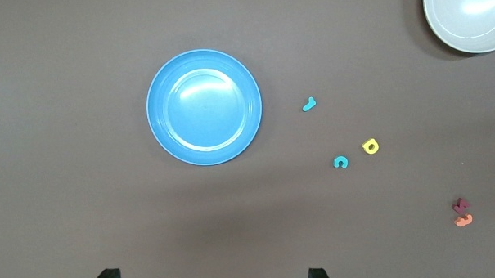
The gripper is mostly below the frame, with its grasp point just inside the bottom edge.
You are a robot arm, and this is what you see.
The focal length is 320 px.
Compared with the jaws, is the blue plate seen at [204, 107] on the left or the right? left
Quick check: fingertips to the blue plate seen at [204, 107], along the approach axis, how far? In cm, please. 40.8 cm
